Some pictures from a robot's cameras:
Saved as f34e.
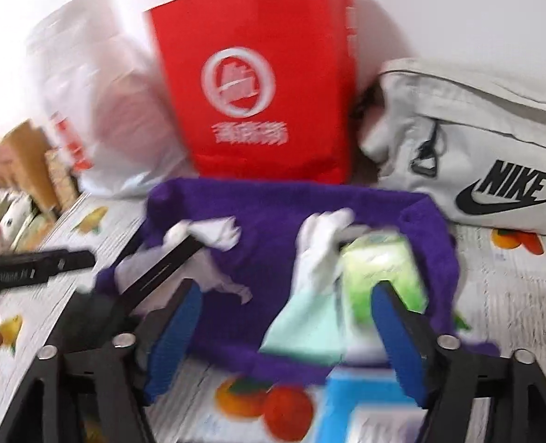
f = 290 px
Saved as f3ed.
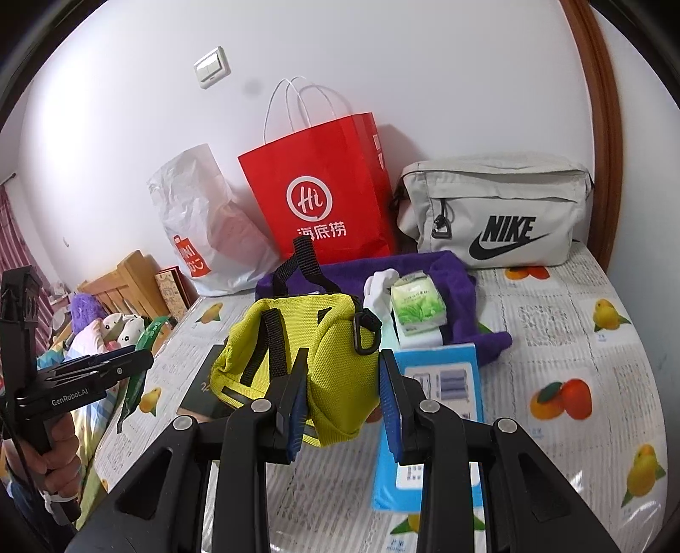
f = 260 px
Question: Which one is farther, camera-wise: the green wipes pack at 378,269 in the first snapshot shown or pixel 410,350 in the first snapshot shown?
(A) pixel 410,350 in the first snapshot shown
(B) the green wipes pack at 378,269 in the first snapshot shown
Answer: B

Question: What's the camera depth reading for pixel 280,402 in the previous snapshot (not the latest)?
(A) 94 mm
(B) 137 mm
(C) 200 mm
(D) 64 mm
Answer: C

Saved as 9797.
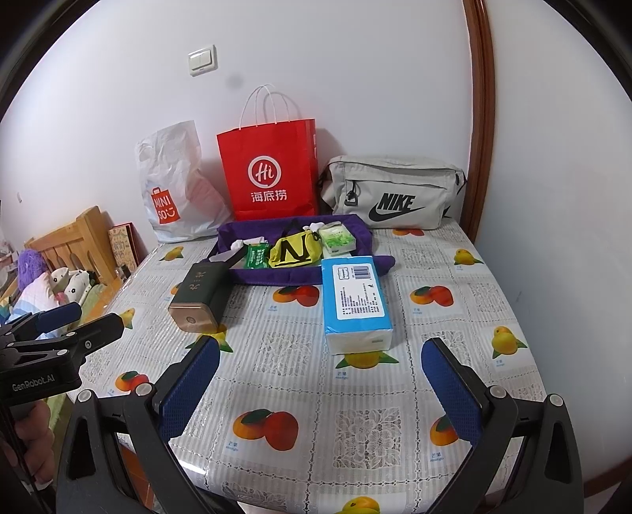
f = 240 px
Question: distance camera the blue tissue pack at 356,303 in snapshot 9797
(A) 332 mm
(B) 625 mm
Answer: A

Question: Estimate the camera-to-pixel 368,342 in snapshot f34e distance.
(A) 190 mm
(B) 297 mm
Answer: A

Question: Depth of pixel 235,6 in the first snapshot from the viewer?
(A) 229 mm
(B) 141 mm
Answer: A

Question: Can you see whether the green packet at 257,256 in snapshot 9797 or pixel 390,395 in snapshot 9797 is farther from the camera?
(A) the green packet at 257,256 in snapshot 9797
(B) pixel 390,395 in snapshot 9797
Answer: A

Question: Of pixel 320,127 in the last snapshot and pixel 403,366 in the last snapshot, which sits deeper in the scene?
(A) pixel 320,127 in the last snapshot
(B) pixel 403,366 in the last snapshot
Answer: A

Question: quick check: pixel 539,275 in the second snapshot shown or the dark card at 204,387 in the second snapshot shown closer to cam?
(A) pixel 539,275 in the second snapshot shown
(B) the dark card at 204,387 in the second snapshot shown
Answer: B

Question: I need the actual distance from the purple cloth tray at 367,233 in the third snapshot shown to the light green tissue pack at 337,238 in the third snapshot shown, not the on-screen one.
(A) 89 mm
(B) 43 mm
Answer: A

